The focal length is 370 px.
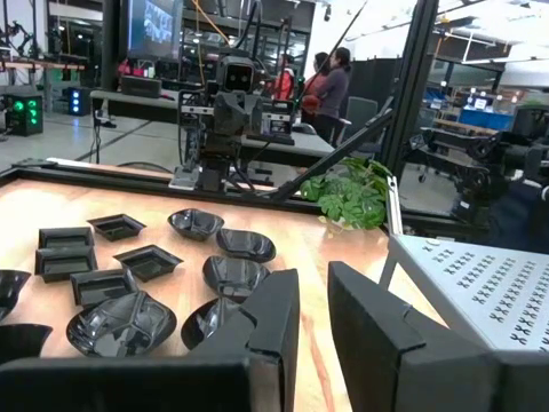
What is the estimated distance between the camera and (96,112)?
116.2 centimetres

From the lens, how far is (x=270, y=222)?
2.289 feet

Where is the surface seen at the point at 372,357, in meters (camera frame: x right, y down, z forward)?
(0.018, 0.029, 0.069)

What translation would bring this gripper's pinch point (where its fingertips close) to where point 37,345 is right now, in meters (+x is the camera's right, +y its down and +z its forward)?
(-0.196, 0.089, 0.176)

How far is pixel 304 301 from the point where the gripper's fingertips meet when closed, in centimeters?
36.1

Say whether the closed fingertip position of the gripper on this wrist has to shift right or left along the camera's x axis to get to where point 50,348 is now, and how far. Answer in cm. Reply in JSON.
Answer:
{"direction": "left", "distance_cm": 20.3}

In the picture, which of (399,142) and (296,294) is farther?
(399,142)

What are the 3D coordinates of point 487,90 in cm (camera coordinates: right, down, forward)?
(283.6, -152.8, 490.4)

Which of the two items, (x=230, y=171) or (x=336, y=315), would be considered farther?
(x=230, y=171)

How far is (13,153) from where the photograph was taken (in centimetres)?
356.6

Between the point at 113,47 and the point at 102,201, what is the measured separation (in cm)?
65.5

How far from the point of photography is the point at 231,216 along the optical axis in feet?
2.270

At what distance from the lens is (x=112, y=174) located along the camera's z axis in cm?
76.9

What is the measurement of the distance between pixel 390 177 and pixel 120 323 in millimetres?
581

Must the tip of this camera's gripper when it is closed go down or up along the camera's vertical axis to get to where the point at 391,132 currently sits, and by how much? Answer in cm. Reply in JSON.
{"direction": "up", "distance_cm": 17.0}

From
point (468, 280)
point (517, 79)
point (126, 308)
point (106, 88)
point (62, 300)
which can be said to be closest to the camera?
point (468, 280)

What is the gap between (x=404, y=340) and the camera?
62 mm

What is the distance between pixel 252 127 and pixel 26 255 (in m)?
0.345

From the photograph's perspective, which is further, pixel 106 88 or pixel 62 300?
pixel 106 88

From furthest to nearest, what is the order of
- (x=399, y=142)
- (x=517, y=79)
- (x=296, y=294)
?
(x=517, y=79), (x=399, y=142), (x=296, y=294)

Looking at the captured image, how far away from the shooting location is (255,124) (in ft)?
1.888

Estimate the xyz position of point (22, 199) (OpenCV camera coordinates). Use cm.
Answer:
(-41.6, -1.0, 60.5)

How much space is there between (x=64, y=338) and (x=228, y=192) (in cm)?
47.2

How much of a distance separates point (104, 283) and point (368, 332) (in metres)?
0.403

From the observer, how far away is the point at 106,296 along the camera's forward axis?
391 mm

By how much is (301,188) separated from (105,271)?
1.381 ft

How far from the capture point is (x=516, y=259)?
270mm
